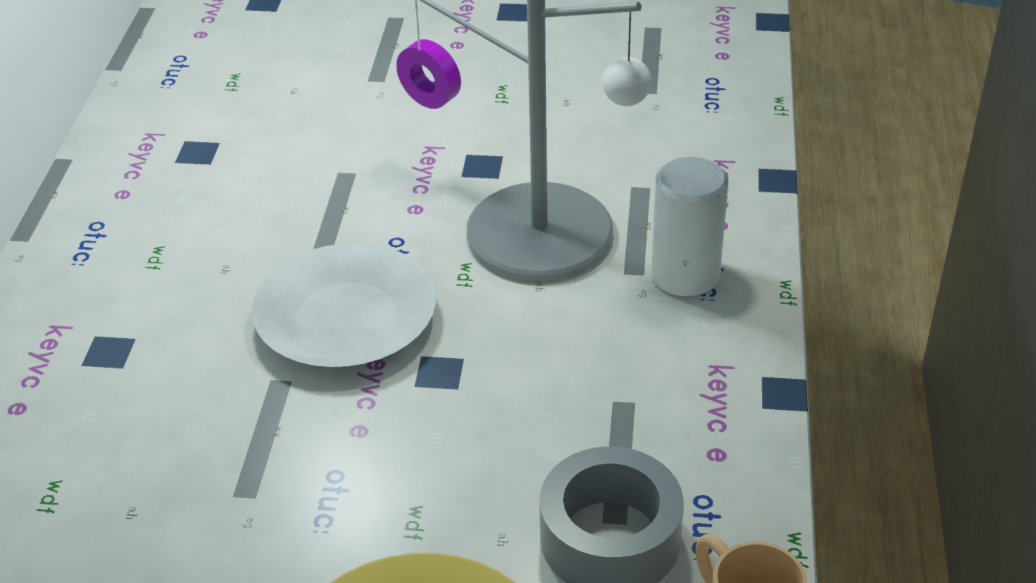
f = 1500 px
Prompt: What's the distance between the plate near (343, 305) and the can near (689, 226)?
Response: 0.33 m

Prompt: What's the distance between the point at (264, 269) and the point at (687, 479)?
Response: 0.48 m

Prompt: What's the distance between the point at (732, 567) and the point at (422, 554)?
Response: 0.24 m

Prompt: What's the distance between the point at (529, 476) and the point at (264, 282)?
Response: 0.34 m

Prompt: Would you say the can near (689, 226) lies more than 3.2 m from where the camera is? Reply YES or NO.
Response: NO

Prompt: Depth-wise, the plate near (343, 305) or the point at (732, 567): which comes first?
Response: the point at (732, 567)

